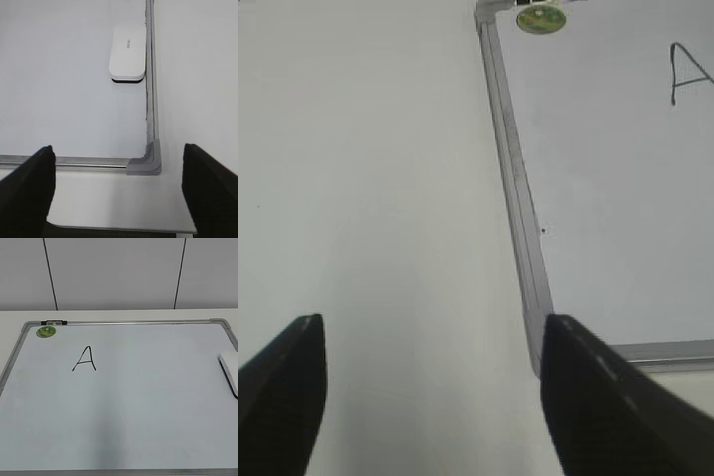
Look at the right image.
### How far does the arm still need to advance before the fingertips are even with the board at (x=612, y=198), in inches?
In the gripper's forward direction, the gap from the tips to the board at (x=612, y=198) measures 10.8 inches.

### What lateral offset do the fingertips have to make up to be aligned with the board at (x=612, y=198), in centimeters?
The lateral offset of the board at (x=612, y=198) from the gripper fingertips is 15.3 centimeters right.

